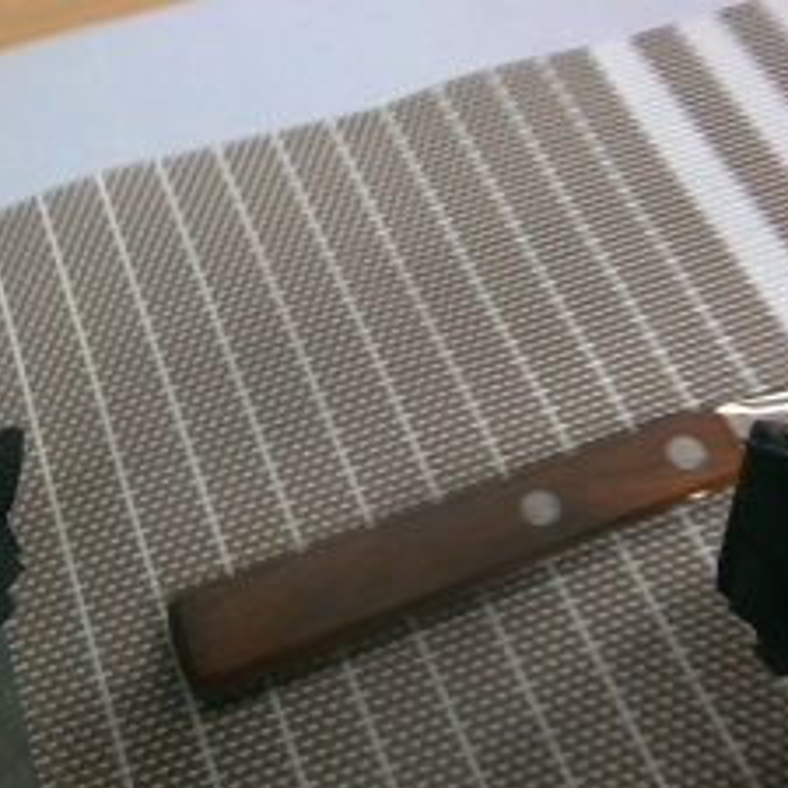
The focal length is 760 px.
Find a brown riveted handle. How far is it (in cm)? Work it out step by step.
Pixel: (260, 621)
Edge pixels: (440, 502), (472, 587)
Apparent span = √((472 - 440)² + (587 - 502)²) = 91 px
Real span ≈ 1.4 cm
Distance = focal length · real span / apparent span = 760 · 1.4 / 91 = 11.7 cm
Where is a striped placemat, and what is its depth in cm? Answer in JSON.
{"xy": [302, 323], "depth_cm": 14.5}
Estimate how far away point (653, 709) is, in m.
0.12
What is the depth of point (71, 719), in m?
0.12
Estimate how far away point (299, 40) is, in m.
0.17
